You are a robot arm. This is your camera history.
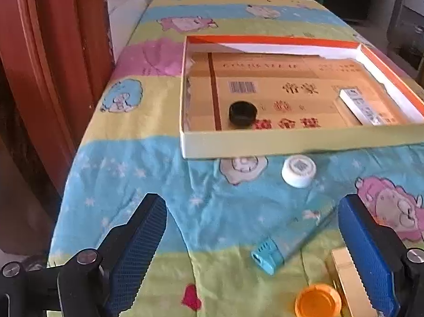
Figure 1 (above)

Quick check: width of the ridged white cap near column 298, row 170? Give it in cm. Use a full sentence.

A gripper closing on the ridged white cap near column 298, row 170 needs an opening of about 3 centimetres.

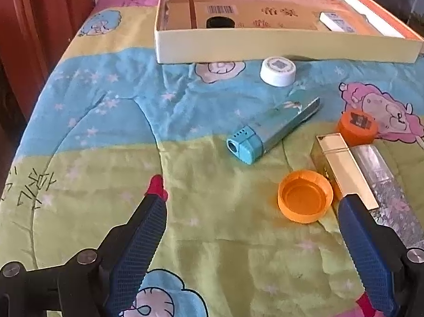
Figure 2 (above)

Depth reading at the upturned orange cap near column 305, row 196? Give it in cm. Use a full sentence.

In camera coordinates, the upturned orange cap near column 305, row 196 has a depth of 16 centimetres.

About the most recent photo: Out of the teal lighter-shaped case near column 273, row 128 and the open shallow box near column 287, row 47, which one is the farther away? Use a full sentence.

Of the teal lighter-shaped case near column 273, row 128 and the open shallow box near column 287, row 47, the more distant from the viewpoint is the open shallow box.

